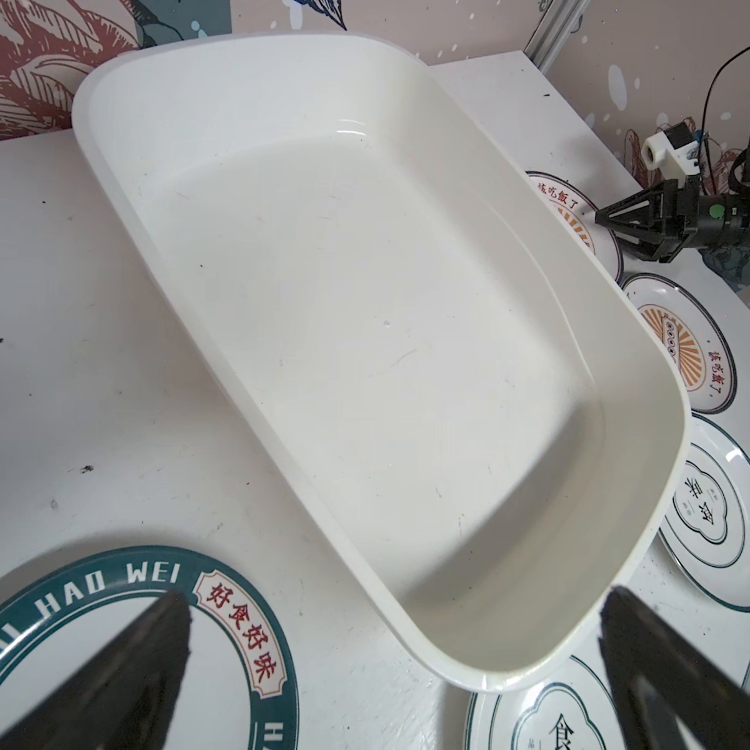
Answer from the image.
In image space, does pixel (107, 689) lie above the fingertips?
No.
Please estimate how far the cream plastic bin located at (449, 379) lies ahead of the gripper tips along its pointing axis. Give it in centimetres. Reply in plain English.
Moving straight along its axis, the tool tip reaches the level of the cream plastic bin located at (449, 379) after 27.8 cm.
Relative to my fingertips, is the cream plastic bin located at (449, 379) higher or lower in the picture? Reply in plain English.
In the picture, the cream plastic bin located at (449, 379) appears higher than the fingertips.
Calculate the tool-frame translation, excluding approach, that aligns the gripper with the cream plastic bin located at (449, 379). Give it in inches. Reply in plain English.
The in-plane displacement from the gripper axis to the cream plastic bin located at (449, 379) amounts to 2.1 in to the right and 3.7 in down.
